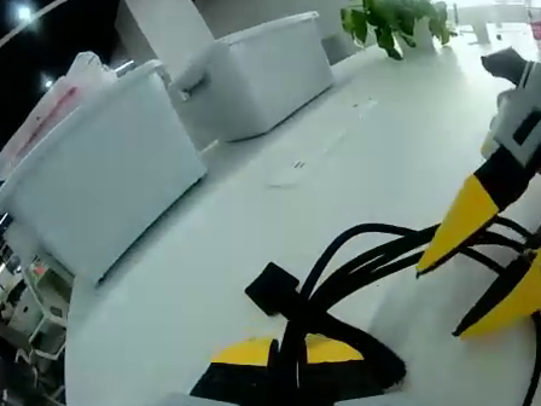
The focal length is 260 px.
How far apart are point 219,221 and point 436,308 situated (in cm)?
27.9

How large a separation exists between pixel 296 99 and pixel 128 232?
0.488 m

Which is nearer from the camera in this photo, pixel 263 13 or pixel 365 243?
pixel 365 243

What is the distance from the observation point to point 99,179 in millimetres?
379

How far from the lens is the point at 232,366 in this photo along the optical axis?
0.075 m

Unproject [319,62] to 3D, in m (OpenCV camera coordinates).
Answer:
(0.129, -0.393, 0.624)

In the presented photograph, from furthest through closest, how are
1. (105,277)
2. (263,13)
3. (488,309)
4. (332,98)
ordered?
(263,13), (332,98), (105,277), (488,309)

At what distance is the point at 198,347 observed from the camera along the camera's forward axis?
0.177m

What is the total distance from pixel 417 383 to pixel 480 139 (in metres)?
0.242

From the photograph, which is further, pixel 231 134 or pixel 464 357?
pixel 231 134

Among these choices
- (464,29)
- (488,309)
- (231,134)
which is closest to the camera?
(488,309)

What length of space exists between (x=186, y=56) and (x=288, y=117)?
7.392 feet

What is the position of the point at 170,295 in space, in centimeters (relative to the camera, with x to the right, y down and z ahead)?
(-11.2, 10.1, 25.6)

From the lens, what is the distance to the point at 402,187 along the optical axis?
0.678ft

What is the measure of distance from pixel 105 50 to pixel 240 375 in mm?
4742

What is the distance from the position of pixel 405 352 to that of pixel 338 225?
0.125 m

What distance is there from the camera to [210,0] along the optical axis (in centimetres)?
279.5

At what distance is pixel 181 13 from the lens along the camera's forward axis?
6.806ft

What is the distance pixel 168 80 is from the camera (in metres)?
2.183

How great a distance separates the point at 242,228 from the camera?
291 millimetres

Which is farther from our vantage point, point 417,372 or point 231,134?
point 231,134

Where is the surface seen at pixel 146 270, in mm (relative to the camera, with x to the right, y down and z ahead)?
(-186, 97, 339)

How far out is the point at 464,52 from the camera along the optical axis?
0.479 meters
